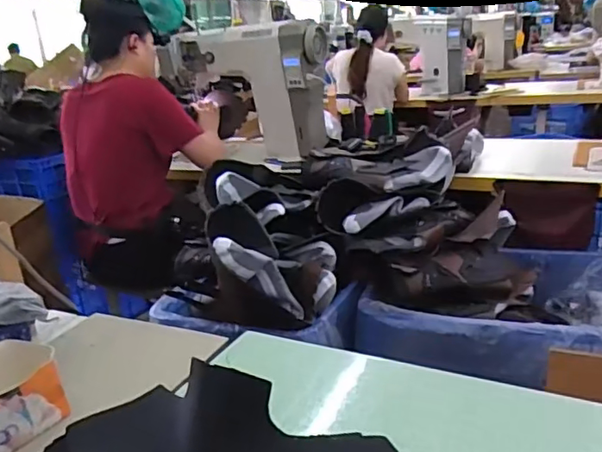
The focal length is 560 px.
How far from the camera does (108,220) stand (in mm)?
1562

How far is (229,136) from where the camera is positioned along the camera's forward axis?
1874 millimetres

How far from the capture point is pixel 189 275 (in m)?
1.224

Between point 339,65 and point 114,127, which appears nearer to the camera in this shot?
point 114,127

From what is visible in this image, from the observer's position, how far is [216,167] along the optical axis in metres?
1.279

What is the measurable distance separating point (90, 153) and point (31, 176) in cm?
66.2

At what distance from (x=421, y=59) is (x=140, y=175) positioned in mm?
1793

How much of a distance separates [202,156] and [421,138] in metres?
0.614

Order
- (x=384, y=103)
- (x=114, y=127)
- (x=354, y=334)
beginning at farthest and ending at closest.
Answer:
(x=384, y=103) > (x=114, y=127) > (x=354, y=334)

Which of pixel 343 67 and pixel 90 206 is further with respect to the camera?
pixel 343 67

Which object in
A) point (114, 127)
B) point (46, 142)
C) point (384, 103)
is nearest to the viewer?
point (114, 127)

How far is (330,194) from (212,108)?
806 millimetres

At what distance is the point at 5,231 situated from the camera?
0.773 metres

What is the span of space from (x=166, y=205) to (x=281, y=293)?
686 mm

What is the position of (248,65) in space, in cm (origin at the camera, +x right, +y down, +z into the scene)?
(-15.9, -48.7, 170.8)

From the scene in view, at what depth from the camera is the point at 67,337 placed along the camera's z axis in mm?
838

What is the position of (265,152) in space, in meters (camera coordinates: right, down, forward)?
(-0.116, -0.238, 1.814)

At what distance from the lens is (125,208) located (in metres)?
1.534

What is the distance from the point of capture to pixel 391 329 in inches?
44.35

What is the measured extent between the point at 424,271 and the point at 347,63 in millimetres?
1783

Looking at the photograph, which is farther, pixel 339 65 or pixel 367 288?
pixel 339 65

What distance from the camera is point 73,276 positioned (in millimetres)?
2093

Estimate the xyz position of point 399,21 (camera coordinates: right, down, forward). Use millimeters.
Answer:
(486, -1004, 2764)
